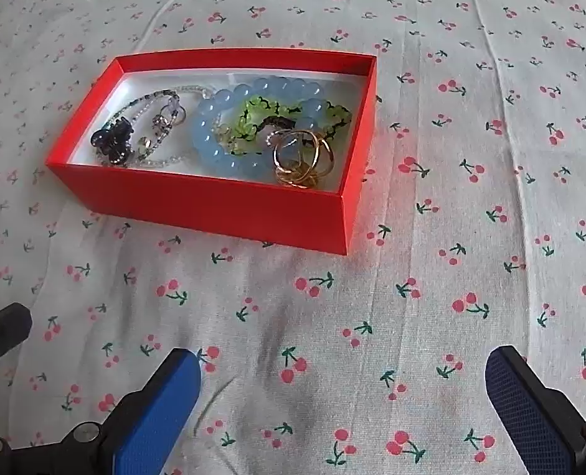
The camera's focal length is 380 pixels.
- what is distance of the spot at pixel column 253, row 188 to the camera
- ~0.156m.
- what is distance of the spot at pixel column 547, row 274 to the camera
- ~0.169m.
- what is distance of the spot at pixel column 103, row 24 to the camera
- ~0.321m.
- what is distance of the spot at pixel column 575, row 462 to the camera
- ~0.051m.
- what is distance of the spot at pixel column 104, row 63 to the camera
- ~0.289m.
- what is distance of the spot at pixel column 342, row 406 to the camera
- ~0.161m.
